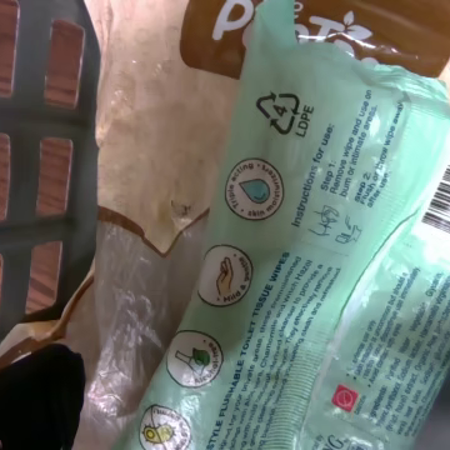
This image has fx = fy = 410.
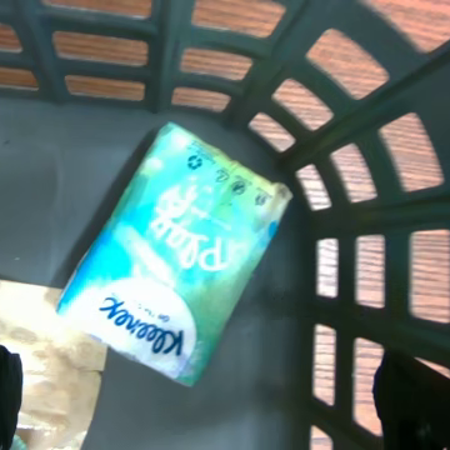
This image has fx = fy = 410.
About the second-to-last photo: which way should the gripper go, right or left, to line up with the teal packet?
right
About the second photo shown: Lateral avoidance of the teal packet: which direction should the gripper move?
right
